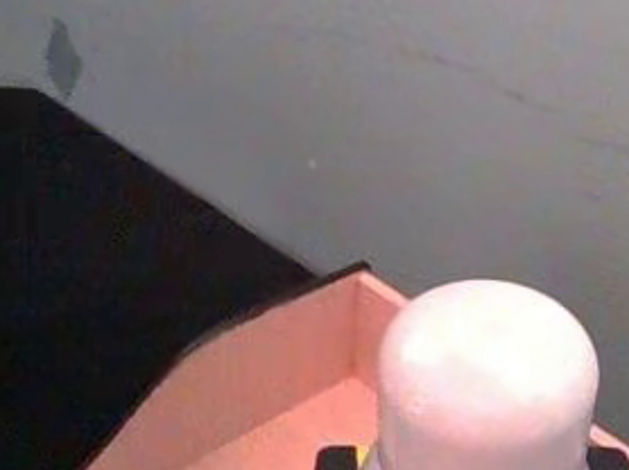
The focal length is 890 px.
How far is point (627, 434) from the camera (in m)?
0.459
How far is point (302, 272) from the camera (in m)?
0.615
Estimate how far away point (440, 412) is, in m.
0.121
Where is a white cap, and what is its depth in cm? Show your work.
Position in the image: (489, 367)
Opposite edges: (380, 400), (592, 414)
Span in pixels = √((592 − 380)² + (414 − 400)²) = 212 px
True span ≈ 3.0 cm
Depth = focal length × true span ÷ span in pixels = 890 × 3.0 ÷ 212 = 12.6 cm
